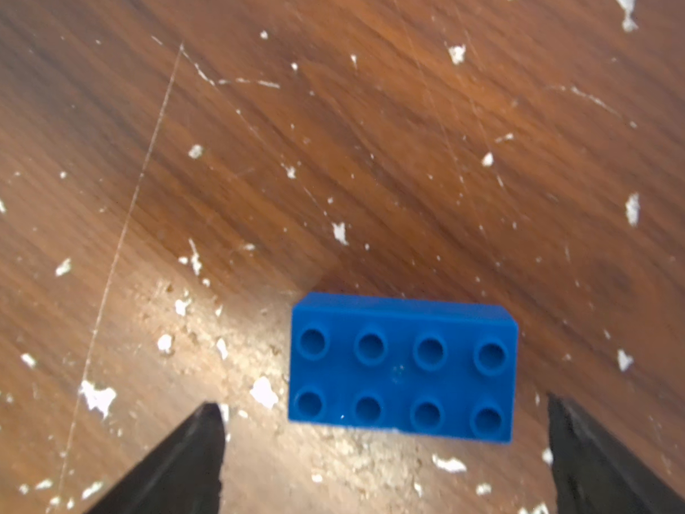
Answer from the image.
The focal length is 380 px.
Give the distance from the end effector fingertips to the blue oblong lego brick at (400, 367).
Estimated at 1.5 centimetres.

